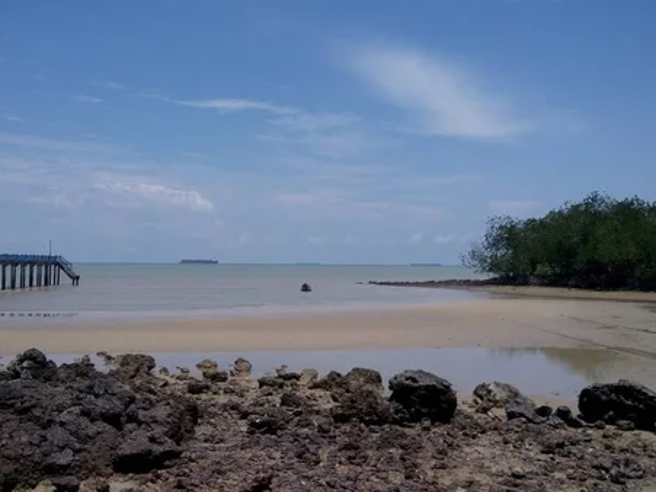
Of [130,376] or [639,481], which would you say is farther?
[130,376]

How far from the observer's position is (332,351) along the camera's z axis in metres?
23.1

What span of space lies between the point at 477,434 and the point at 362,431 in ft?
5.58

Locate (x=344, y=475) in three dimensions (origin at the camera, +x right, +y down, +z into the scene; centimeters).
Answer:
(19, 270, 916)

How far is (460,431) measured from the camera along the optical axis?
11.6 metres

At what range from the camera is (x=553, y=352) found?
75.2 feet

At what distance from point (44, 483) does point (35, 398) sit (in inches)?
78.5

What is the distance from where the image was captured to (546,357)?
863 inches

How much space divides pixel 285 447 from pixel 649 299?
50.3 m

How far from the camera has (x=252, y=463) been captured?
31.3 ft

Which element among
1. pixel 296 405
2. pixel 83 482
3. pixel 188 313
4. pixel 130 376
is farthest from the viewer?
pixel 188 313

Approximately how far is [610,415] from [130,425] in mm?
7420

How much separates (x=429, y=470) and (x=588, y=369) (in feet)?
36.7

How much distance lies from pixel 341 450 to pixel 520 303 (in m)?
41.2

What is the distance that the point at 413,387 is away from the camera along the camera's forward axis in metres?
12.2

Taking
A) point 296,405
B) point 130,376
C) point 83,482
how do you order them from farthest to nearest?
point 130,376 → point 296,405 → point 83,482

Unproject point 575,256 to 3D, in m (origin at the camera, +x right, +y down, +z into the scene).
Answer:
(22.62, 1.00, 72.27)

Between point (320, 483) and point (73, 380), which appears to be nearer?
point (320, 483)

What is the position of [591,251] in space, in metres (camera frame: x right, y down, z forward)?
(22.67, 0.44, 68.08)

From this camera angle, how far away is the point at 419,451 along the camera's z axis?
10.4 metres

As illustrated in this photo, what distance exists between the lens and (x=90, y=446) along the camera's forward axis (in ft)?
30.1

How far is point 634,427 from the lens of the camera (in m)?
12.2
